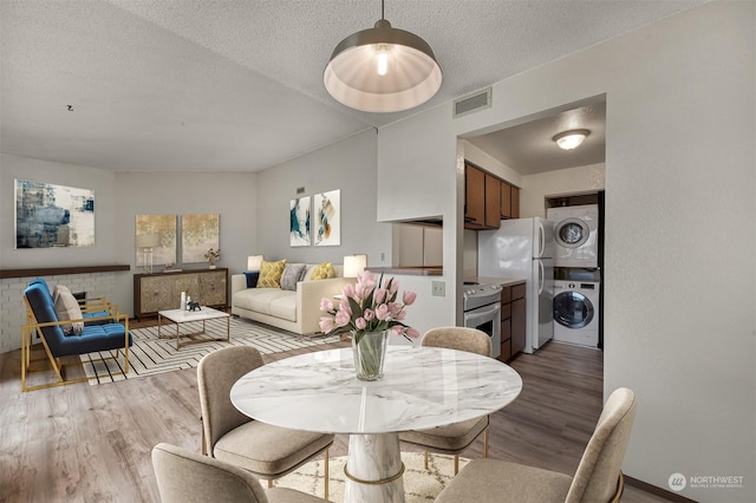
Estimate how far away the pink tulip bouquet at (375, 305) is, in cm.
129.2
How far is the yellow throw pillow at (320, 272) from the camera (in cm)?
504.3
